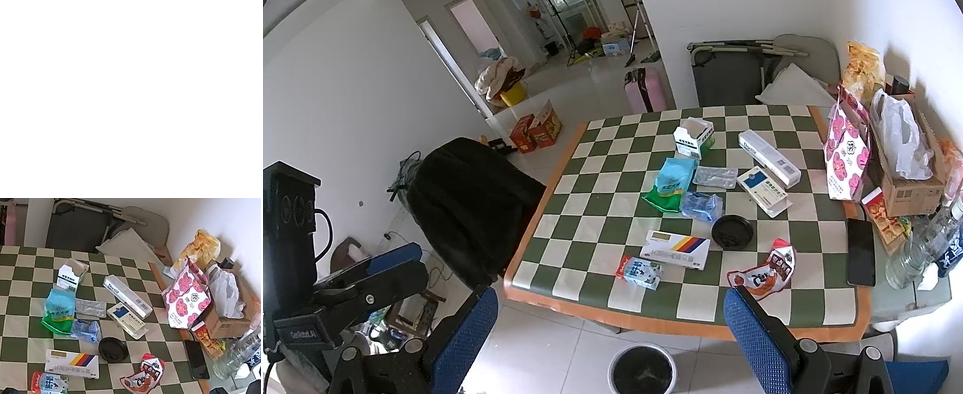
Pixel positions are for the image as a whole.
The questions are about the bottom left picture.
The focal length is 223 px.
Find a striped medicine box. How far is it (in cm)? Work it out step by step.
Location: (72, 364)
Endpoints: (45, 361), (98, 367)
Span in pixels = sqrt((98 - 45)**2 + (367 - 361)**2) = 53 px
Actual span ~ 14.2 cm
Distance from the camera = focal length * actual span / span in pixels = 223 * 14.2 / 53 = 59.7 cm
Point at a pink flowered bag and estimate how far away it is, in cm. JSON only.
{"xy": [185, 299], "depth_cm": 73.4}
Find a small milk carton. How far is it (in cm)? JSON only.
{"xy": [50, 384], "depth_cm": 49.5}
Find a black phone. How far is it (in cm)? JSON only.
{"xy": [196, 359], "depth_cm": 73.2}
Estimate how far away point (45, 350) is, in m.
0.582
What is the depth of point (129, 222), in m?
1.419
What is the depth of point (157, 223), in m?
1.435
